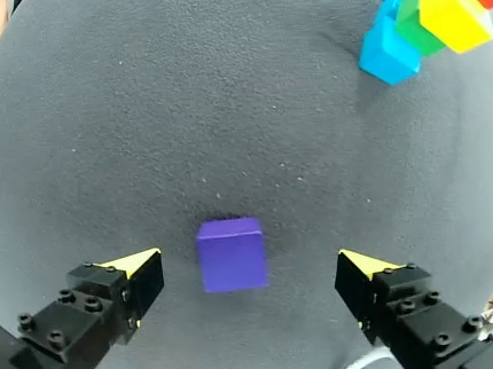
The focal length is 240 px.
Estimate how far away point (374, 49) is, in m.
0.120
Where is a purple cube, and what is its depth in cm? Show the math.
Pixel: (231, 249)
Opposite edges: (199, 259), (263, 250)
Span in the image = √((263 − 199)² + (259 − 250)²) = 65 px
Real span ≈ 3.0 cm
Distance from the camera = focal length × real span / span in the image = 240 × 3.0 / 65 = 11.1 cm
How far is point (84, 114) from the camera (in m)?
0.127
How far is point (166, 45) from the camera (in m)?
0.131
